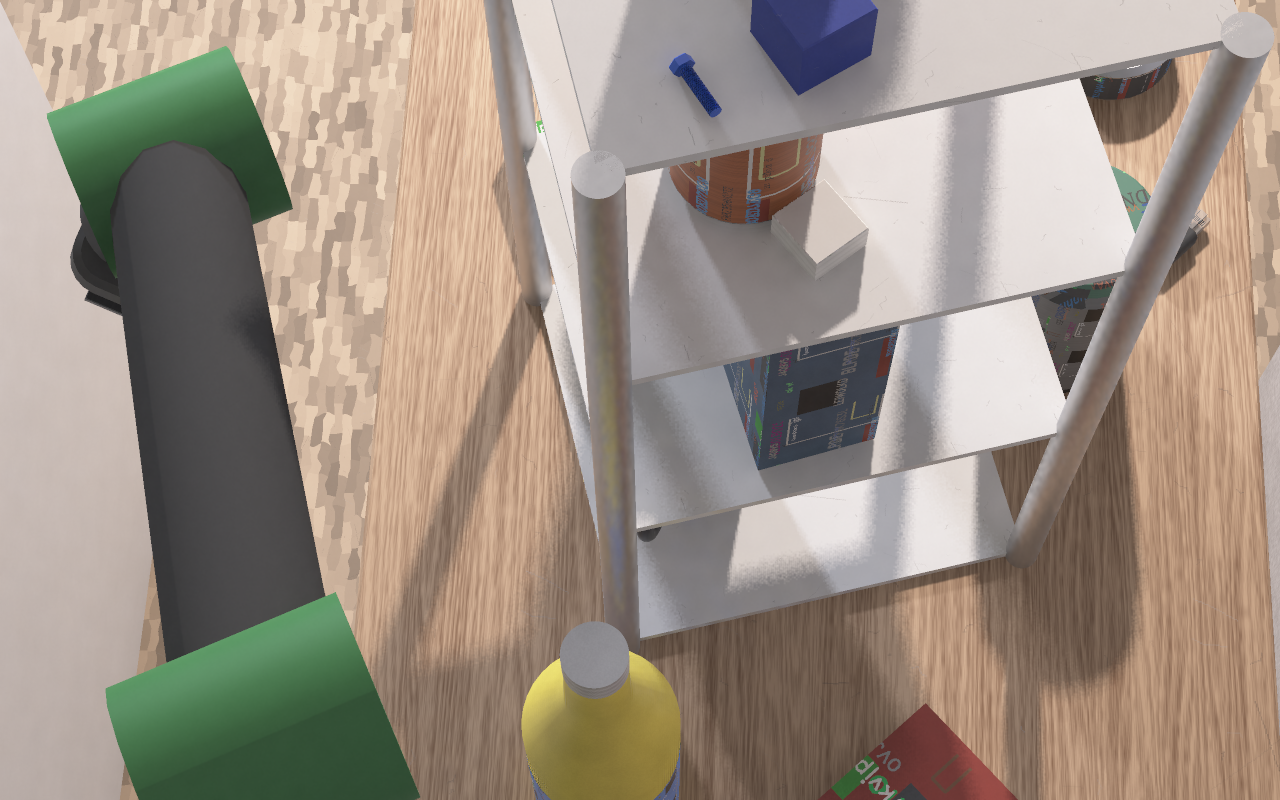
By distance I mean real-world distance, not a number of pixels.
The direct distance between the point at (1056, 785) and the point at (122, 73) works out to 143.4 centimetres.
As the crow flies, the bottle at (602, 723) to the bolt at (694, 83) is 35.5 centimetres.
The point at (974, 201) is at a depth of 100.3 centimetres.
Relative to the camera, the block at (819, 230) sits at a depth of 98.0 centimetres.
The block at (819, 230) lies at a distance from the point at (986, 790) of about 41.8 centimetres.
